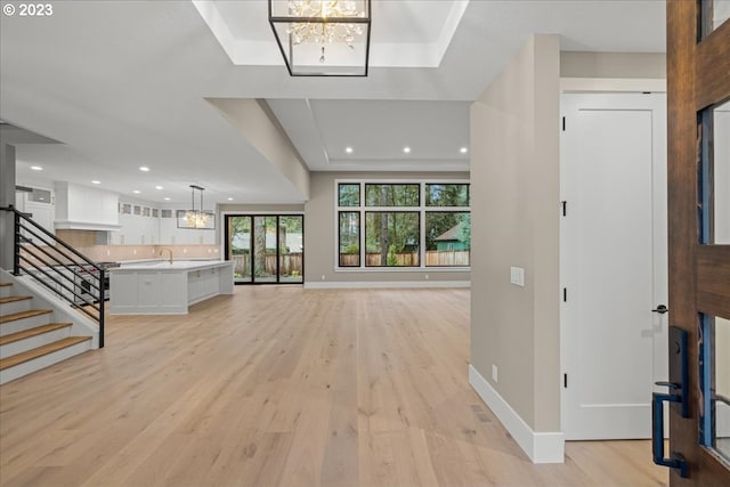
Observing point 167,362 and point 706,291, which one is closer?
point 706,291

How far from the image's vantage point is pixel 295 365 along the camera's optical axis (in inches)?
154

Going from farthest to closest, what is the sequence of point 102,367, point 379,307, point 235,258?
point 235,258
point 379,307
point 102,367

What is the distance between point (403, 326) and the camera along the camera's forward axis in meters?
5.76

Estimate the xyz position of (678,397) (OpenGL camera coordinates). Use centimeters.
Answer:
(71, -35, -82)

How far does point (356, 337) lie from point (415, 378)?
1.70m

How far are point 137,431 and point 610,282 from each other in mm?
3393

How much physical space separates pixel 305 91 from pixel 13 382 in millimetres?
3859

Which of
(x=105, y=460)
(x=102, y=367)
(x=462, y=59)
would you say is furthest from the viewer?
(x=102, y=367)

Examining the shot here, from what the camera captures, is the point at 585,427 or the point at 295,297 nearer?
the point at 585,427

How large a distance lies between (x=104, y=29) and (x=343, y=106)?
140 inches

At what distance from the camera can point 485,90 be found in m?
3.08

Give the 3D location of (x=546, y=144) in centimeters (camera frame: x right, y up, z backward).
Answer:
(112, 61, -225)

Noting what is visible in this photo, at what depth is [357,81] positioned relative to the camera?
10.1 ft

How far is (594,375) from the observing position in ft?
8.02

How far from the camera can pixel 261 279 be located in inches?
464

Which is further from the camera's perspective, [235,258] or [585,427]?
[235,258]

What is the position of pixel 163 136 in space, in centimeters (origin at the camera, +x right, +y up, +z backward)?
(-265, 141, -479)

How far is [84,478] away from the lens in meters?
2.04

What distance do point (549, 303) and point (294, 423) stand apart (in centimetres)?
194

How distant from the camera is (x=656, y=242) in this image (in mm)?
2420

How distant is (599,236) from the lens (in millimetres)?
2430

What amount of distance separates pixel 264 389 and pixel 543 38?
11.3ft
